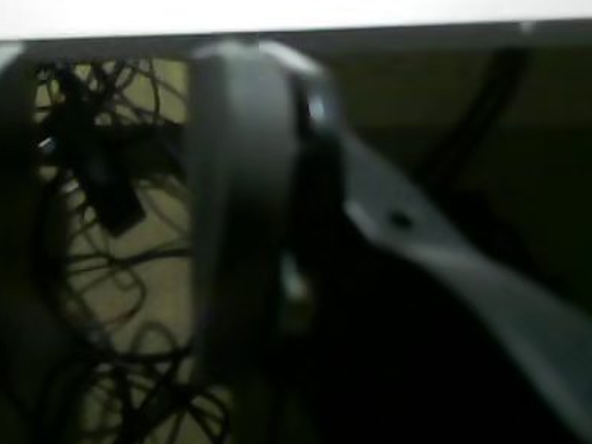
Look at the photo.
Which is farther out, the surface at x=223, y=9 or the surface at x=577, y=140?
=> The surface at x=577, y=140, by depth.
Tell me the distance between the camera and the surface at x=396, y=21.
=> The surface at x=396, y=21 sits about 14.6 cm away.
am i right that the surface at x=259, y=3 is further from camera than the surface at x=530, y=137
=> No
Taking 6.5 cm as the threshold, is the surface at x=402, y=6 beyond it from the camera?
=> Yes
